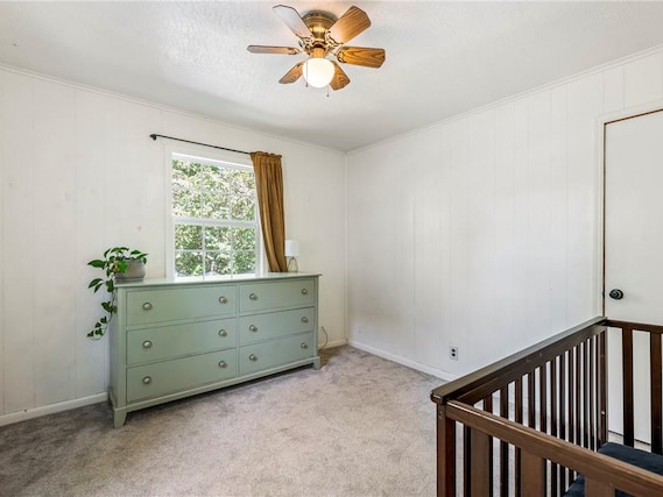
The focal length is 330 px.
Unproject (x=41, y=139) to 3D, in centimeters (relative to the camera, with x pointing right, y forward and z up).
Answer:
(-206, 240, 78)

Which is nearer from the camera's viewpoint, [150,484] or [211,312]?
[150,484]

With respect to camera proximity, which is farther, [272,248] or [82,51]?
[272,248]

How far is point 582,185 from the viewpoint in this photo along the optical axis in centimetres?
222

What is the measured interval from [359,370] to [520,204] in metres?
2.05

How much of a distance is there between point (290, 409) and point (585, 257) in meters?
2.32

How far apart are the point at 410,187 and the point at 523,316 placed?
1567mm

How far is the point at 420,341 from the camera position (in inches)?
128

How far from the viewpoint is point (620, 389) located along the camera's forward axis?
2042mm

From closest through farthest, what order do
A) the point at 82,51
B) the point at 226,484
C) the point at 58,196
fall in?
the point at 226,484 → the point at 82,51 → the point at 58,196

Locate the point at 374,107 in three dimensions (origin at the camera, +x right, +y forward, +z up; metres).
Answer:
(0.37, 2.81, 1.20)

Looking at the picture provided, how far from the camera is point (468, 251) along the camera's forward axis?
2.87 m

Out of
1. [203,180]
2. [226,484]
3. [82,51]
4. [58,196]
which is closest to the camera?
[226,484]

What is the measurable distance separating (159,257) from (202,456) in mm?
1645

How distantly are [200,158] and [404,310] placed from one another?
8.17 ft

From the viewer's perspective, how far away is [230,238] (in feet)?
11.0

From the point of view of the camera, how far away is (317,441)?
2.05 metres

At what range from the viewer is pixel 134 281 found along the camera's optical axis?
245 centimetres

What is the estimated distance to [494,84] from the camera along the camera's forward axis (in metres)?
2.39

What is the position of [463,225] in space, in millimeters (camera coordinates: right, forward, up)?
(1170, 2912, 207)

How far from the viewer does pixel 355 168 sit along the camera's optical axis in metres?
4.02

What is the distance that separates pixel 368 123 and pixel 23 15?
243 centimetres

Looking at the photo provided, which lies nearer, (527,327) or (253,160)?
(527,327)
